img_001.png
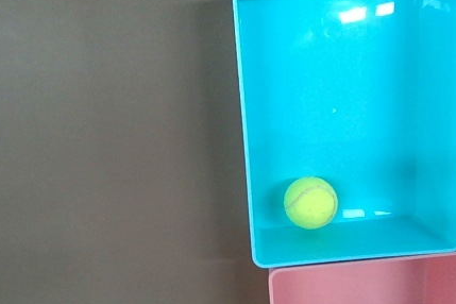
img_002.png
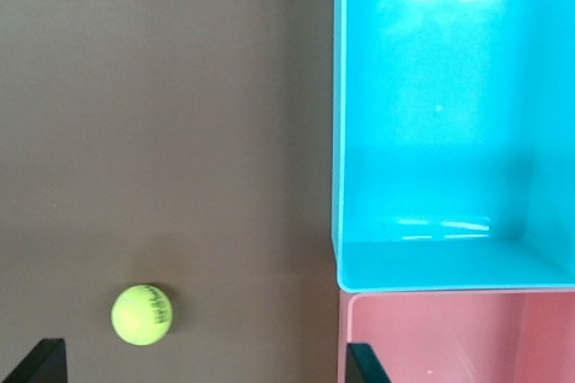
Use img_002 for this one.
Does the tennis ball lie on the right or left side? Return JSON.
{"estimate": "left"}
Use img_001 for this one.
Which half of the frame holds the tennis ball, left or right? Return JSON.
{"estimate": "right"}
